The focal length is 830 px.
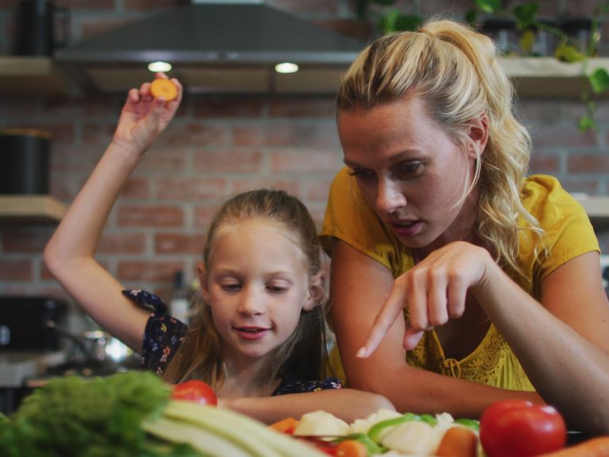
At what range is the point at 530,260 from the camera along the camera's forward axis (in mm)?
1234

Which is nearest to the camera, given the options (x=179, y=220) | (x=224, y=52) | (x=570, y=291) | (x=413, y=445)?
(x=413, y=445)

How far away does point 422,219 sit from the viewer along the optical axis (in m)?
1.16

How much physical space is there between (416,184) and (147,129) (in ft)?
1.63

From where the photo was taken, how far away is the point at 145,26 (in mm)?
2458

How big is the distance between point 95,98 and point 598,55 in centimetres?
167

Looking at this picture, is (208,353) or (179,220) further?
(179,220)

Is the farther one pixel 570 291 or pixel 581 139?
pixel 581 139

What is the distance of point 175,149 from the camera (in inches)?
108

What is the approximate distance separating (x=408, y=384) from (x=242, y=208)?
0.39 m

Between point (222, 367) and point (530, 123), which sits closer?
point (222, 367)

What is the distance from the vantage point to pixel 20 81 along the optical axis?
257cm

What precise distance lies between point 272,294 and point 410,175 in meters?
0.27

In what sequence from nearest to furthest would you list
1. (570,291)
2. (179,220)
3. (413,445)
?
(413,445), (570,291), (179,220)

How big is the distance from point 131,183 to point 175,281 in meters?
0.37

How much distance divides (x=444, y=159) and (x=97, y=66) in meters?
1.52

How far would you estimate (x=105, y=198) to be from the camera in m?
1.37

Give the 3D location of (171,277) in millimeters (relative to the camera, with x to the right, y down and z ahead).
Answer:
(-440, 161, 2732)

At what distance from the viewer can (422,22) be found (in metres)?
2.58

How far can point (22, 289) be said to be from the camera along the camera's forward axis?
2723mm

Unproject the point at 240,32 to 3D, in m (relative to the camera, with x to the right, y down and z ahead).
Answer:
(-0.19, -0.57, 2.41)

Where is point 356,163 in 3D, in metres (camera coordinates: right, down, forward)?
(0.07, -0.09, 1.14)

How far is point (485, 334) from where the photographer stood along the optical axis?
52.5 inches
